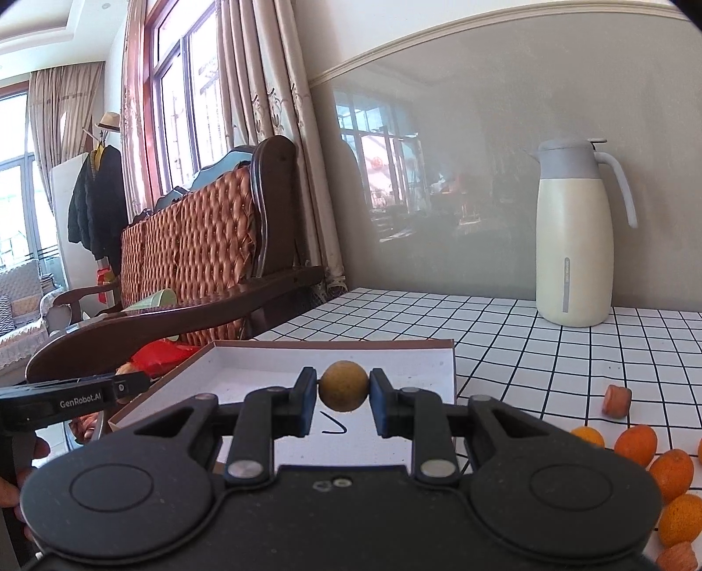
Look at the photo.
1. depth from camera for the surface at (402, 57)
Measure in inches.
About 21.8 in.
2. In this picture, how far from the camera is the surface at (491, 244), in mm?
About 577 mm.
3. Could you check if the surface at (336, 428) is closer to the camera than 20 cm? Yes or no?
No.
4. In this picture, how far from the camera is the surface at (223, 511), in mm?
About 44 mm.
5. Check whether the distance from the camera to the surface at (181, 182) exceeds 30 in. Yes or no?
Yes.
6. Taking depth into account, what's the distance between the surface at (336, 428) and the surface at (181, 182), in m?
About 1.935 m.
